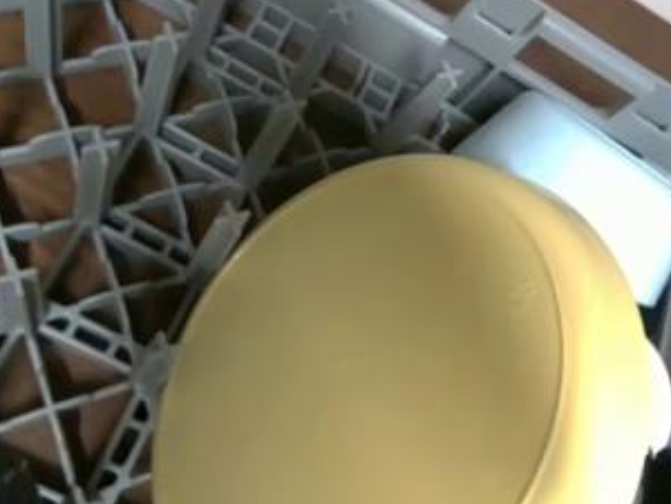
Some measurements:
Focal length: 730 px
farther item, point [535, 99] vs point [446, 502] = Point [535, 99].
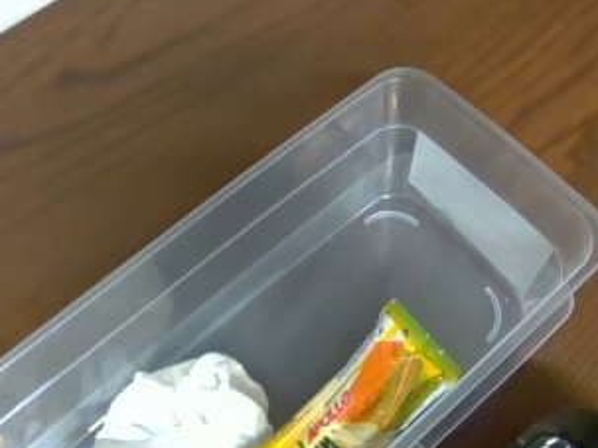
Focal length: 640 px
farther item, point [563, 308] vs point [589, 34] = Point [589, 34].
